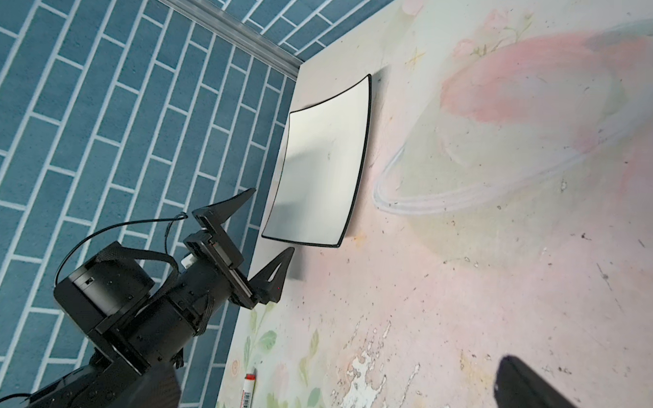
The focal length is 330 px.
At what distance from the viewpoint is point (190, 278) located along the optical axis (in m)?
0.360

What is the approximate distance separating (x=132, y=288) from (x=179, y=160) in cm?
34.5

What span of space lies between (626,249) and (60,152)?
0.676 m

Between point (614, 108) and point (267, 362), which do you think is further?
point (267, 362)

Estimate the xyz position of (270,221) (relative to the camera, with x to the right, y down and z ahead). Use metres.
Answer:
(-0.098, 0.029, 0.587)

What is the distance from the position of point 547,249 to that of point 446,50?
0.232 metres

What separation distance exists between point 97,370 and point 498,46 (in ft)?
1.498

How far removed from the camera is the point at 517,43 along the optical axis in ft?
0.969

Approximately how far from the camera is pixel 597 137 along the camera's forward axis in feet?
0.746

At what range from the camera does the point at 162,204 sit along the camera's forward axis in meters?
0.592

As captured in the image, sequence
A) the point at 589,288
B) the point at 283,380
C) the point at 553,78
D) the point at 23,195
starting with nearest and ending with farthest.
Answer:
the point at 589,288 → the point at 553,78 → the point at 283,380 → the point at 23,195

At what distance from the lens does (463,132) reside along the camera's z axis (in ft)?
1.045

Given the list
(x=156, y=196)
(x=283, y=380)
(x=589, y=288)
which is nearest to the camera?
(x=589, y=288)

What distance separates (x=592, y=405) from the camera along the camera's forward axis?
19.8 cm

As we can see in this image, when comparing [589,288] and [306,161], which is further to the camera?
[306,161]

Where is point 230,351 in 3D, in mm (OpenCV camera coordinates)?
(-168, 240, 596)

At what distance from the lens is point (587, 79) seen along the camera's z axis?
242 millimetres

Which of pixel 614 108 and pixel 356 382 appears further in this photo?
pixel 356 382

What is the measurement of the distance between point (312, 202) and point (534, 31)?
0.328 metres

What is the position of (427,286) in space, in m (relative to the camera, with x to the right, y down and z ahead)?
(0.093, 0.071, 0.309)

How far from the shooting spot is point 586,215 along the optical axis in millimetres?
222

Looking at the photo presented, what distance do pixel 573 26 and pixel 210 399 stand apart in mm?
724

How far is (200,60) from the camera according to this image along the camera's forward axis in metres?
0.636
